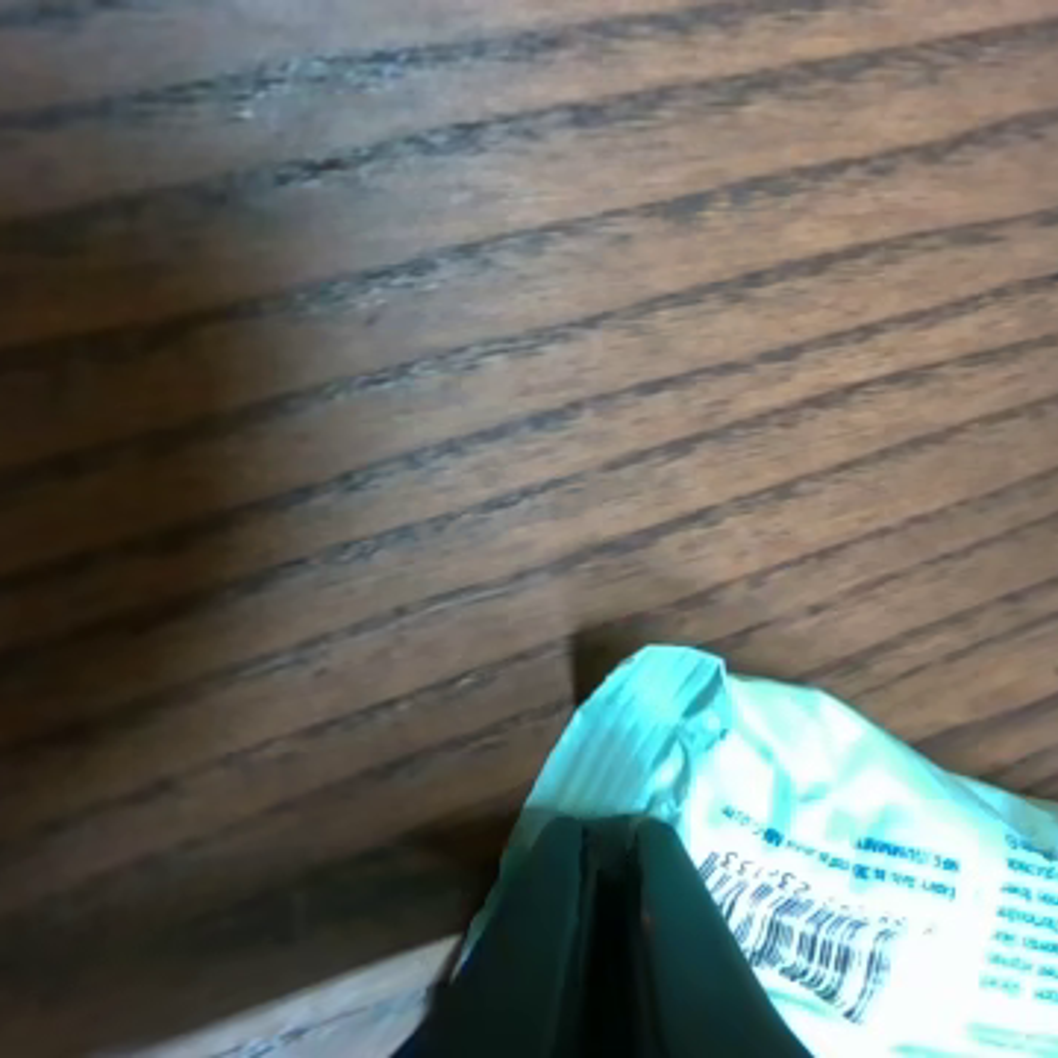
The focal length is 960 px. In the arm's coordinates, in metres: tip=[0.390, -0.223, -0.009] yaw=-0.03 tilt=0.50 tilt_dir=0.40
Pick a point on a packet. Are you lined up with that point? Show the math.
Packet: at (965, 921)
Going straight down, the gripper lands at: (578, 848)
Error right in the image ≈ 0.038 m
Error up in the image ≈ -0.010 m
Image right, in the arm's axes = (cos(yaw), sin(yaw)) = (cos(-0.03), sin(-0.03)) = (1.000, -0.030)
Image up, in the arm's axes = (-sin(yaw), cos(yaw)) = (0.030, 1.000)
Move = error right × image right + error up × image up = 0.038 × (1.000, -0.030) + (-0.010) × (0.030, 1.000) = (0.038, -0.011) m
Goal = tip + move = (0.390, -0.223) + (0.038, -0.011) = (0.428, -0.234) m
Length of the move = √(0.038² + (-0.011)²) = 0.040 m
Lined up (within 0.02 m)? 0.040 ≥ 0.02, so no
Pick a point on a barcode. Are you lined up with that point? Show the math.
Barcode: at (815, 941)
Going straight down, the gripper lands at: (578, 848)
Error right in the image ≈ 0.020 m
Error up in the image ≈ -0.009 m
Image right, in the arm's axes = (cos(yaw), sin(yaw)) = (cos(-0.03), sin(-0.03)) = (1.000, -0.030)
Image up, in the arm's axes = (-sin(yaw), cos(yaw)) = (0.030, 1.000)
Move = error right × image right + error up × image up = 0.020 × (1.000, -0.030) + (-0.009) × (0.030, 1.000) = (0.020, -0.010) m
Goal = tip + move = (0.390, -0.223) + (0.020, -0.010) = (0.410, -0.233) m
Length of the move = √(0.020² + (-0.010)²) = 0.022 m
Lined up (within 0.02 m)? 0.022 ≥ 0.02, so no
